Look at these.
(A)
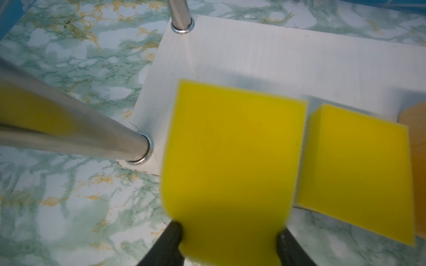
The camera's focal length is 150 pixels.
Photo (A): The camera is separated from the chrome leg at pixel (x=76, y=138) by 8 cm.
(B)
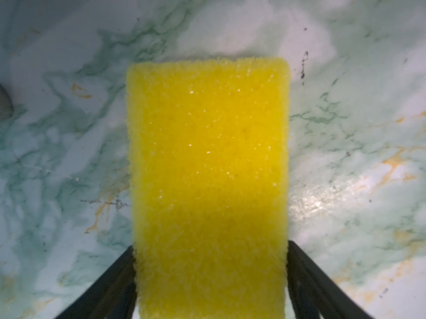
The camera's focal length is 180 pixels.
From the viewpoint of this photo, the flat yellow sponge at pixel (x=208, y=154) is 8 cm away.
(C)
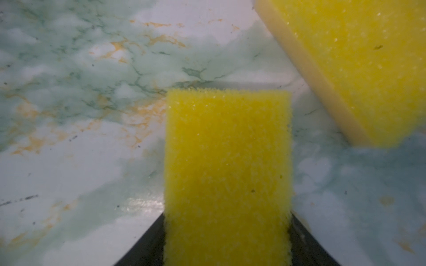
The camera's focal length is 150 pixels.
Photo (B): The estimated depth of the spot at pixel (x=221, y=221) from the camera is 8 cm.
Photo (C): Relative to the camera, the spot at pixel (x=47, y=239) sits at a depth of 10 cm.
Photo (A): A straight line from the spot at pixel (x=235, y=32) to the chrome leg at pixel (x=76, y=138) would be 19 cm long.
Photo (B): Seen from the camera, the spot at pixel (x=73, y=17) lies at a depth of 9 cm.
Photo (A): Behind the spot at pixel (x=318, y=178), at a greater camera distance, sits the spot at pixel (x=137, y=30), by 17 cm.
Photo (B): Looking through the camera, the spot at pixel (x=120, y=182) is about 10 cm away.
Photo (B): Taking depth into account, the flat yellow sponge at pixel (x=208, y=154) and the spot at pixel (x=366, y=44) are 9 cm apart.
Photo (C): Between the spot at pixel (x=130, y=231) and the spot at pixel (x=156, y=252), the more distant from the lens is the spot at pixel (x=130, y=231).
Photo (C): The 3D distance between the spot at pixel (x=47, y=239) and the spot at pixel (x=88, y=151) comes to 6 cm.
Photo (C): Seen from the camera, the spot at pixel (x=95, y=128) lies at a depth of 10 cm.
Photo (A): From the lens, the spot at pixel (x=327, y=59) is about 18 cm away.
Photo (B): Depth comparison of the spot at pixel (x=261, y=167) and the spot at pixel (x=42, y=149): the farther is the spot at pixel (x=42, y=149).
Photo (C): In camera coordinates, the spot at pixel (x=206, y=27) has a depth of 10 cm.
